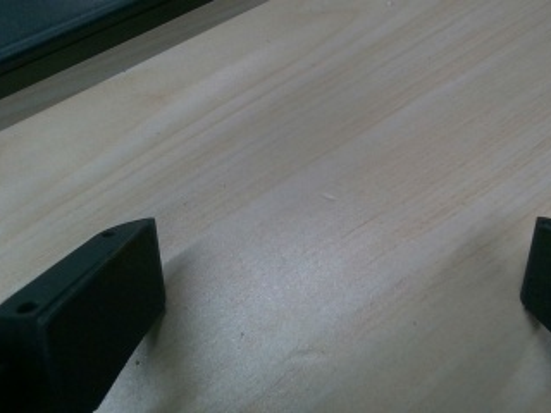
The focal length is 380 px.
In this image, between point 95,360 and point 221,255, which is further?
point 221,255

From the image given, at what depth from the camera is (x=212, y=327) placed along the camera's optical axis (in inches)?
4.52

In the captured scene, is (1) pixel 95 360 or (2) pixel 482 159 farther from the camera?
(2) pixel 482 159

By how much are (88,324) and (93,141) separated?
0.097 m

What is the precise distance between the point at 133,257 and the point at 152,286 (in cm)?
1.1

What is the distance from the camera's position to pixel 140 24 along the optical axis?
0.173 meters

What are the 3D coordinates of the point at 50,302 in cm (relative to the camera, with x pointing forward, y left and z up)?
(5.9, 3.4, -1.5)

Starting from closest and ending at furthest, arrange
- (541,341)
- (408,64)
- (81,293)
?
(81,293) → (541,341) → (408,64)

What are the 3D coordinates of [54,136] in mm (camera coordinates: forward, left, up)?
(145, 82, 26)

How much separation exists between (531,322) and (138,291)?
110 millimetres

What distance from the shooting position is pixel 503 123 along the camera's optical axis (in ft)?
0.457

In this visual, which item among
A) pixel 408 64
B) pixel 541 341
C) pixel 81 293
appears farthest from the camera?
pixel 408 64

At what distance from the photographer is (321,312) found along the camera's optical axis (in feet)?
0.374

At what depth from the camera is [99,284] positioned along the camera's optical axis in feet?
0.226

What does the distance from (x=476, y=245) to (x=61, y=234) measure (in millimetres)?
139

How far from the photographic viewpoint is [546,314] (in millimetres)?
82

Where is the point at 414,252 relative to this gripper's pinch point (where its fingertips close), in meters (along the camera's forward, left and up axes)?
(0.007, -0.027, -0.007)

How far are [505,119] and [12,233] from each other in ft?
0.604

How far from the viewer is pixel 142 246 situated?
0.086 m

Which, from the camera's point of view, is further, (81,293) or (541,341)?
(541,341)

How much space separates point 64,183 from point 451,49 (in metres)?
0.165

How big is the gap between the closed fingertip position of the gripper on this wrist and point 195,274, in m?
0.047

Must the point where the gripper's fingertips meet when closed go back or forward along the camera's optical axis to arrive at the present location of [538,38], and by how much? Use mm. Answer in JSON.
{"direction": "forward", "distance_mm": 46}

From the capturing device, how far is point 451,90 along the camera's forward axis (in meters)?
0.148

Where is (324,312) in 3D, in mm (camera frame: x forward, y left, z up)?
(114, -15, -33)

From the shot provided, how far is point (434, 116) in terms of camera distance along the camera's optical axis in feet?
0.469

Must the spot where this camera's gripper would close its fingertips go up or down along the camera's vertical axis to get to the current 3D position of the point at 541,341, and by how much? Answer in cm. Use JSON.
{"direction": "down", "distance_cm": 3.2}
